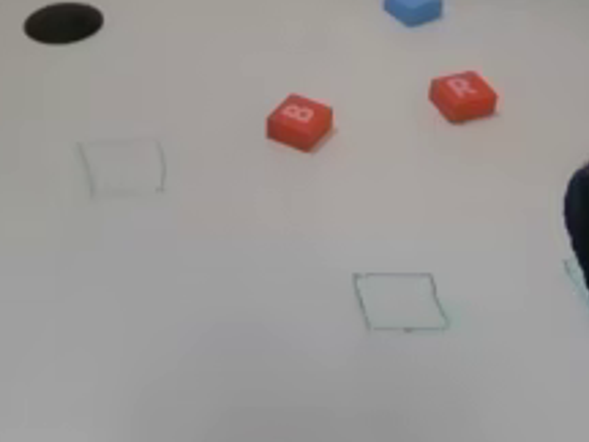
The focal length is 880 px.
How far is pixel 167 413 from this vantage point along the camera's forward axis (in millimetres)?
396

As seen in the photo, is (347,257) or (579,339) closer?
(579,339)

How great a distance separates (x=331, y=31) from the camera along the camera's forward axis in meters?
0.637

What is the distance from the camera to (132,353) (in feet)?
1.373

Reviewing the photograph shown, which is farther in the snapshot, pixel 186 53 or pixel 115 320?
pixel 186 53

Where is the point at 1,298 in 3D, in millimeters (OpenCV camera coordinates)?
(-151, 40, 438)

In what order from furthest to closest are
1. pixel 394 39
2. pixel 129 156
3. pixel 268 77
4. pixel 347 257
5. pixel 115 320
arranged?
pixel 394 39
pixel 268 77
pixel 129 156
pixel 347 257
pixel 115 320

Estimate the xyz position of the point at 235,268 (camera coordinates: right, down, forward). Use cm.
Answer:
(-3.2, 2.5, 46.4)

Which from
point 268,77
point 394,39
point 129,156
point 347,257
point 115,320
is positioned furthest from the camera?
point 394,39

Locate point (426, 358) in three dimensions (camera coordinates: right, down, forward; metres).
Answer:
(0.060, 0.065, 0.430)

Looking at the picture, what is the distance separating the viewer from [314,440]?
392 millimetres

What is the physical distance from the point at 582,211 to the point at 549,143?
0.436m

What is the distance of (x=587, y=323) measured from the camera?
0.453m

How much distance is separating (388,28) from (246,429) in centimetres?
35.0

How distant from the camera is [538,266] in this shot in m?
0.480

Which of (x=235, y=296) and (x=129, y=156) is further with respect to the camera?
(x=129, y=156)

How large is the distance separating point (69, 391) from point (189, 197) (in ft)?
0.477

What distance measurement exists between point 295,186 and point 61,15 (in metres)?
0.254

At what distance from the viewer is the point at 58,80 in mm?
583

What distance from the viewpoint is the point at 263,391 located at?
0.408m

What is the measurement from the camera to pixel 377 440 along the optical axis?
0.395 meters

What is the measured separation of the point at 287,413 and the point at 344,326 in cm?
5.9

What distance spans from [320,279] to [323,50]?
0.216m
